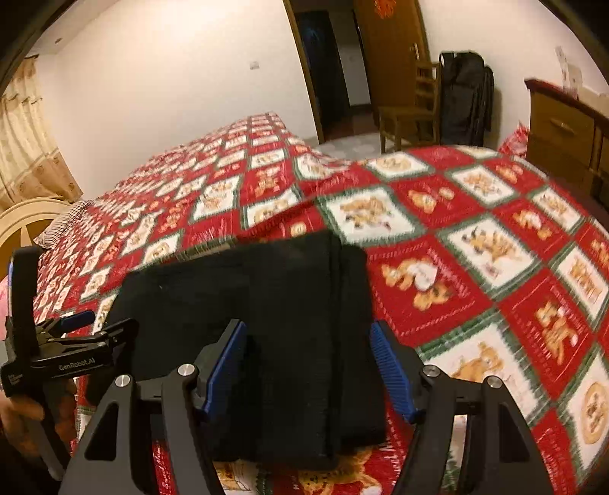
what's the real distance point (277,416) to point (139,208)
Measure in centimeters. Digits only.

64.3

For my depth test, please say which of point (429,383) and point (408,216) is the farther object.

point (408,216)

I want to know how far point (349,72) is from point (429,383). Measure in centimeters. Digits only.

439.5

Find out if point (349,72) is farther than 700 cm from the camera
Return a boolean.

false

